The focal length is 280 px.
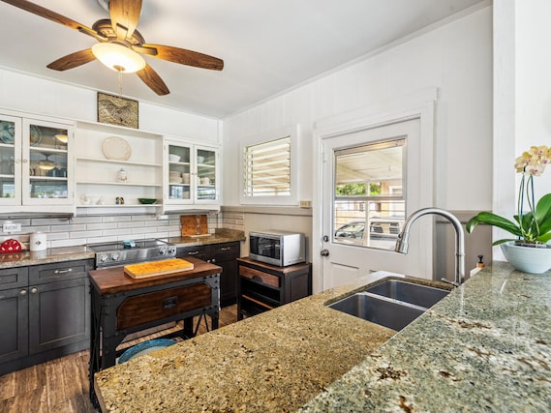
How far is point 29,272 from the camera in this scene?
2.27 metres

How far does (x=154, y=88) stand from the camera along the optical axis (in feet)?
7.57

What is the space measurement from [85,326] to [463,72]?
3.67 m

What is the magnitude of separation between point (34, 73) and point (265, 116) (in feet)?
7.73

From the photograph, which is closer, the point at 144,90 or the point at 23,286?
the point at 23,286

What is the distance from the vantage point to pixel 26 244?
270cm

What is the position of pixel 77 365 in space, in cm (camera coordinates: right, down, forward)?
(-168, 135, 234)

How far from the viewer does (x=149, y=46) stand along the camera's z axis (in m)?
1.79

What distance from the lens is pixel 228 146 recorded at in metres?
4.04

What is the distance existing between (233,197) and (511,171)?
9.91 feet

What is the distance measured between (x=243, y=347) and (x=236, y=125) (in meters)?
3.45

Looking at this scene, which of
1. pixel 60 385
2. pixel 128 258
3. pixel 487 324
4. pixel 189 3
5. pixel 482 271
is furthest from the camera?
pixel 128 258

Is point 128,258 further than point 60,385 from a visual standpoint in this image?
Yes

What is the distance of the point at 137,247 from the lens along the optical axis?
3.07 meters

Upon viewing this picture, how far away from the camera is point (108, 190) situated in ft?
10.7

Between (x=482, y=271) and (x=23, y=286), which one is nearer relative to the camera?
(x=482, y=271)

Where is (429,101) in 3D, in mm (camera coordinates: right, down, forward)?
(1085, -745, 1984)

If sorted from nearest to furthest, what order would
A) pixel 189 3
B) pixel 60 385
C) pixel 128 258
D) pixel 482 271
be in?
pixel 482 271 < pixel 189 3 < pixel 60 385 < pixel 128 258

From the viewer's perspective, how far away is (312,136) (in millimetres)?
2844

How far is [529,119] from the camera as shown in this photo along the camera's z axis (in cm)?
148

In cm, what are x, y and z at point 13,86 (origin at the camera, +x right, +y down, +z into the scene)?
(-252, -115, 262)

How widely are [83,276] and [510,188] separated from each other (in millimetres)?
3273

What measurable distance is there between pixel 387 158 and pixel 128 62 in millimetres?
1979
